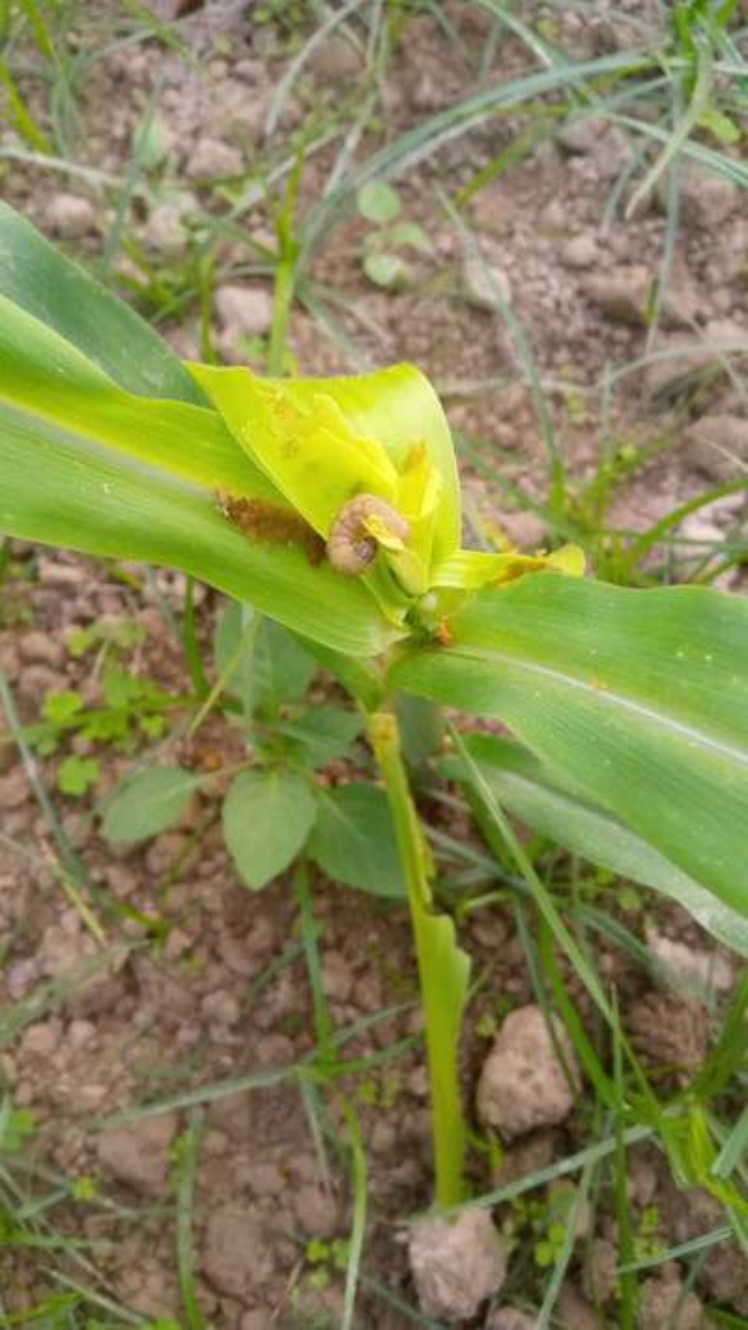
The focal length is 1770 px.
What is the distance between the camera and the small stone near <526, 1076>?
about 49.3 centimeters
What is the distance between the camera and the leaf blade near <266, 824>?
about 49.5 centimeters
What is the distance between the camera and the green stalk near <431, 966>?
about 45.0 centimeters
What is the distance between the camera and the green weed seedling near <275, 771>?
about 51.1 centimeters
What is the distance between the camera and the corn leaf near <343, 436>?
about 38.8 centimeters
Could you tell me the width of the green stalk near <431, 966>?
about 1.3 centimeters
